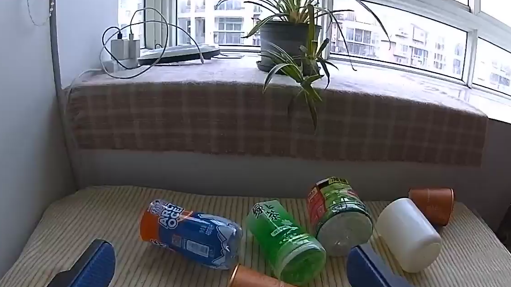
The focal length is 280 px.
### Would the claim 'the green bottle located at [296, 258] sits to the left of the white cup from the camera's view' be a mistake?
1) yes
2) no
2

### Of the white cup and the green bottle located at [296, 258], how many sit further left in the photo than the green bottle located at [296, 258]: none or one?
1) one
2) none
2

